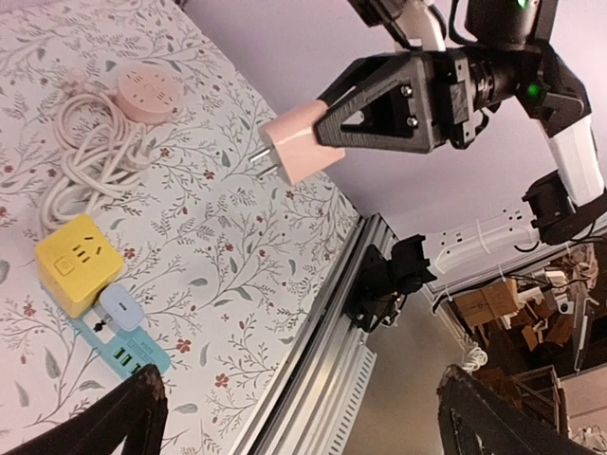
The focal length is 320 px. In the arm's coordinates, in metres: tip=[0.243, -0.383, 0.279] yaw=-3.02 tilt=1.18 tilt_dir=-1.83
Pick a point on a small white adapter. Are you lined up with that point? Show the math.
Small white adapter: pixel (123, 308)
Going straight down, the gripper lands at: (116, 387)
Error right in the picture ≈ -0.020 m, after correcting for the viewing angle (in raw pixels, the point is right of the landing spot)
Error up in the picture ≈ 0.067 m
Picture right, in the arm's axes = (cos(yaw), sin(yaw)) = (cos(-3.02), sin(-3.02)) = (-0.993, -0.121)
Picture up, in the arm's axes = (-sin(yaw), cos(yaw)) = (0.121, -0.993)
Move = error right · picture right + error up · picture up = -0.020 · (-0.993, -0.121) + 0.067 · (0.121, -0.993) = (0.028, -0.064) m
New position = tip + move = (0.243, -0.383) + (0.028, -0.064) = (0.271, -0.447) m
Distance to move = √(0.028² + (-0.064)²) = 0.070 m
Lined up (within 0.02 m)? 0.070 ≥ 0.02, so no
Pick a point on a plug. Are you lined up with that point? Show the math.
Plug: pixel (296, 150)
Going straight down, the gripper lands at: (116, 387)
Error right in the picture ≈ 0.015 m
Error up in the picture ≈ 0.134 m
Picture right, in the arm's axes = (cos(yaw), sin(yaw)) = (cos(-3.02), sin(-3.02)) = (-0.993, -0.121)
Picture up, in the arm's axes = (-sin(yaw), cos(yaw)) = (0.121, -0.993)
Move = error right · picture right + error up · picture up = 0.015 · (-0.993, -0.121) + 0.134 · (0.121, -0.993) = (0.001, -0.135) m
New position = tip + move = (0.243, -0.383) + (0.001, -0.135) = (0.244, -0.518) m
Distance to move = √(0.001² + (-0.135)²) = 0.135 m
Lined up (within 0.02 m)? 0.135 ≥ 0.02, so no
